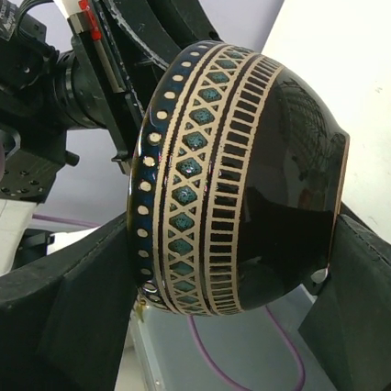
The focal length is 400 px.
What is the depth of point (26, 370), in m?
0.068
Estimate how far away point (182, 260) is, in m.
0.123
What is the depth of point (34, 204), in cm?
35.2
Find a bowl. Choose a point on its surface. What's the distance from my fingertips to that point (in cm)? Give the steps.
Where the fingertips would meet: at (234, 219), depth ≈ 14.9 cm
Bowl: at (242, 189), depth ≈ 12.0 cm
Ahead = object depth - fingertip depth = 12.0 - 14.9 = -2.9 cm
Right of the fingertips ≈ 0.3 cm
Down from the fingertips ≈ -1.2 cm
Distance = sqrt(ahead^2 + right^2 + down^2) = sqrt((-2.9)^2 + 0.3^2 + (-1.2)^2) = 3.2 cm
